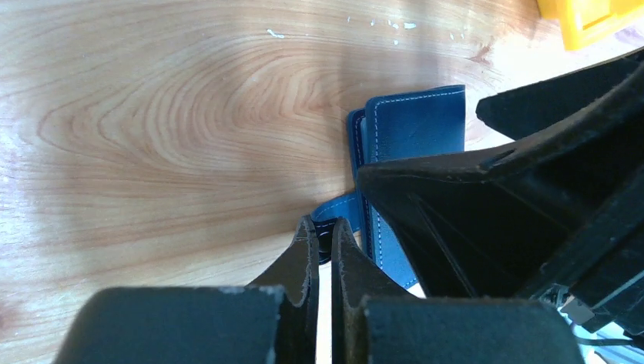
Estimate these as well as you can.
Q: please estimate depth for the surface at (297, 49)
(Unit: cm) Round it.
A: About 13 cm.
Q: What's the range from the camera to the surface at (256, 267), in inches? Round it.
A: It's 6 in away.
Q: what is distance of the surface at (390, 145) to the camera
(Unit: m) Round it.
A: I'd say 0.15 m.
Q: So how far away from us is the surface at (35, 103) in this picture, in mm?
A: About 90 mm.
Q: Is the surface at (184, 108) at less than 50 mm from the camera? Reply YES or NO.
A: NO
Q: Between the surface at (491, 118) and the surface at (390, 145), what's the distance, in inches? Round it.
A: About 3 in apart.
